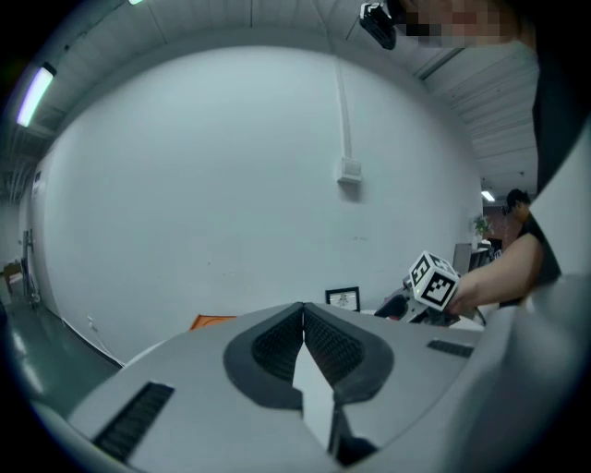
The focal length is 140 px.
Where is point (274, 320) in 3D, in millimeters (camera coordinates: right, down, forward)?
(-14, 51, 76)

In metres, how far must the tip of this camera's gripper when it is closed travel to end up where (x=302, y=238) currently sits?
0.400

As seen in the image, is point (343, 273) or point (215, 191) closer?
point (215, 191)

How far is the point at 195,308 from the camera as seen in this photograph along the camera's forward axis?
452mm

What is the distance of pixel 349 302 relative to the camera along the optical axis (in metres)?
0.530

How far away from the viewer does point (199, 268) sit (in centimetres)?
45.1

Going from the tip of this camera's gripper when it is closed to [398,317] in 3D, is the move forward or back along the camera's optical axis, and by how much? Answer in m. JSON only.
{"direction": "forward", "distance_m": 0.158}

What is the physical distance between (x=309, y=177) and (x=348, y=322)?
505 mm

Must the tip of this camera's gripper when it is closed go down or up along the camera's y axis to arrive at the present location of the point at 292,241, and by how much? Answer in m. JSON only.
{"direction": "up", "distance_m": 0.032}

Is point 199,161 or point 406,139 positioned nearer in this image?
point 199,161

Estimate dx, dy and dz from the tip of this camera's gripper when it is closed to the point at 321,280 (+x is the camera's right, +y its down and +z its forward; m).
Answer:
(0.088, 0.122, 0.421)

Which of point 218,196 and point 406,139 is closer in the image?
point 218,196

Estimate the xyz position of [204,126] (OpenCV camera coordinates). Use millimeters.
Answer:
(-374, -443, 414)

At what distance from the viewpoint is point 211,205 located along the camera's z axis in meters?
0.447

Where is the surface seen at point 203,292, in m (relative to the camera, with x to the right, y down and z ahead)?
(-0.360, 0.218, 0.456)

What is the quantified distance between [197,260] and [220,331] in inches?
20.09

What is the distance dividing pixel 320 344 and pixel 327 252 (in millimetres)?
460

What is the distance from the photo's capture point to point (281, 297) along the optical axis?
0.507 metres

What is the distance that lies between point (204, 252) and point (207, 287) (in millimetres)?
136

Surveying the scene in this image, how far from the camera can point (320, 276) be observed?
0.529m

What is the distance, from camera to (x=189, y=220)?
43.6 cm

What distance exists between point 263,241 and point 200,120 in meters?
0.575

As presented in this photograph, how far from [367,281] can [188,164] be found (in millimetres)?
877

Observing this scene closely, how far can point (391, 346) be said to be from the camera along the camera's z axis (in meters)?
0.045

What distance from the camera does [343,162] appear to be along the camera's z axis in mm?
467
